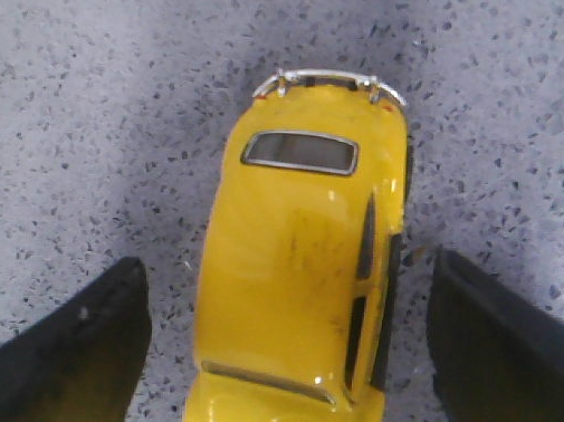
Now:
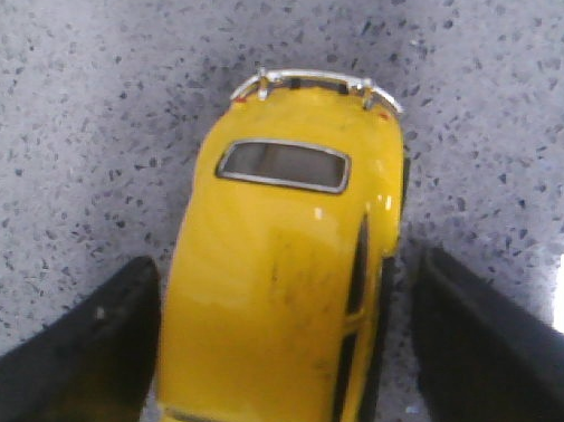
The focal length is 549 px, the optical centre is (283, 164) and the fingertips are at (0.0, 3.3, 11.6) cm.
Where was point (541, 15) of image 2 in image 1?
[530, 15]
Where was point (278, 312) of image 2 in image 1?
[296, 276]
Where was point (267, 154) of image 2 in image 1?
[285, 143]
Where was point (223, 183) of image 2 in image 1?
[248, 168]
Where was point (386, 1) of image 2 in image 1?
[391, 6]
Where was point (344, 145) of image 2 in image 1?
[353, 134]
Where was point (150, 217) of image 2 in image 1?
[182, 203]
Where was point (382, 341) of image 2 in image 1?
[391, 308]
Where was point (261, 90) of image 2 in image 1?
[280, 88]
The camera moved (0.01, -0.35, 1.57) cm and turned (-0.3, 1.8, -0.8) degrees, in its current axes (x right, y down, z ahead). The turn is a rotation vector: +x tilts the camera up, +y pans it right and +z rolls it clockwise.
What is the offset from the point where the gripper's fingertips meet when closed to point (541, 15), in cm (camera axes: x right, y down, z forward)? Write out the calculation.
In image 1: (530, 15)
Lens distortion: small
Corrected for the turn = (530, 15) rotated by (0.3, -1.8, 0.8) degrees = (512, 17)
Disparity in x = 512 - 541 = -29 px
Pixels from centre = 512 - 283 = 229 px
Depth = (focal length · move right - pixels from centre · move ahead) / disparity = (549 · 0.01 - 229 · 1.57) / (-29) = (5.49 - 359.53) / (-29) = -354.04 / (-29) = 12.2 cm
Right of the camera = (x - centre x) · depth / focal length = (541 - 283) · 12.2 / 549 = 5.7 cm
Down from the camera = (y - centre y) · depth / focal length = (15 - 164) · 12.2 / 549 = -3.3 cm
From the fingertips = (right, down, depth) - fingertips = (5.7, -3.3, 12.2) - (0.0, 3.3, 11.6) = (5.7, -6.6, 0.6) cm
Between the fingers? no
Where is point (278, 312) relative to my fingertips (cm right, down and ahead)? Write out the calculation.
In image 1: (296, 276)
Lens distortion: small
Corrected for the turn = (296, 276) rotated by (0.3, -1.8, 0.8) degrees = (277, 273)
Disparity in y = 273 - 312 = -39 px
Pixels from centre = 273 - 164 = 109 px
Depth = (focal length · move down - pixels from centre · move ahead) / disparity = (549 · (-0.35) - 109 · 1.57) / (-39) = (-192.15 - 171.13) / (-39) = -363.28 / (-39) = 9.3 cm
Right of the camera = (x - centre x) · depth / focal length = (278 - 283) · 9.3 / 549 = -0.1 cm
Down from the camera = (y - centre y) · depth / focal length = (312 - 164) · 9.3 / 549 = 2.5 cm
From the fingertips = (right, down, depth) - fingertips = (-0.1, 2.5, 9.3) - (0.0, 3.3, 11.6) = (-0.1, -0.8, -2.3) cm
Between the fingers? maybe
